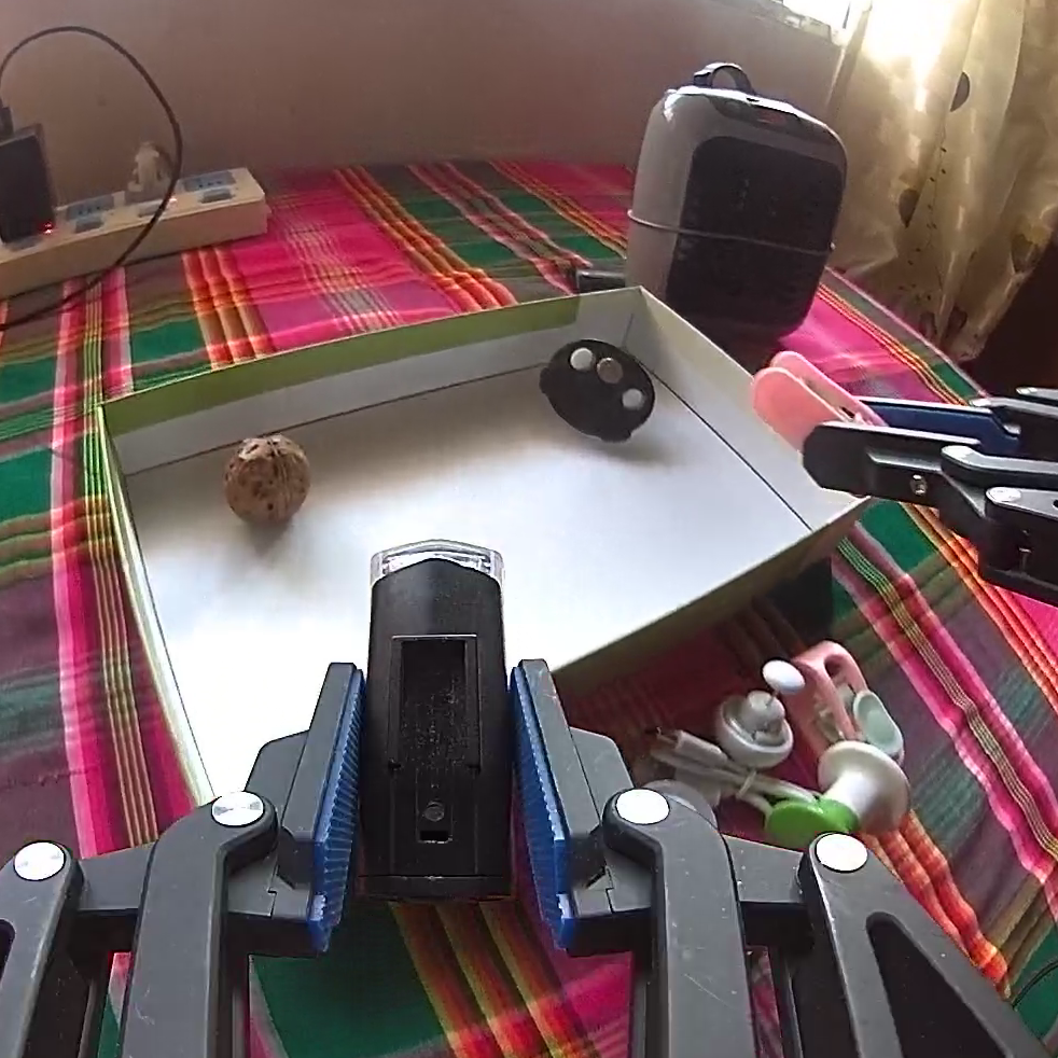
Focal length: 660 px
nearer the camera? the walnut @ (270, 467) or the dark round gadget @ (599, 389)
Answer in JSON.
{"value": "walnut"}
will need to grip the walnut @ (270, 467), how wide is it
Answer in mm. Answer in JSON.
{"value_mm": 27}
Determine the physical width of the dark round gadget @ (599, 389). Answer in mm. Answer in JSON.
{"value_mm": 46}
Estimate the real-world distance between the walnut @ (270, 467) and the dark round gadget @ (599, 389). Answer in mm. Answer in JSON.
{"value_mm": 135}
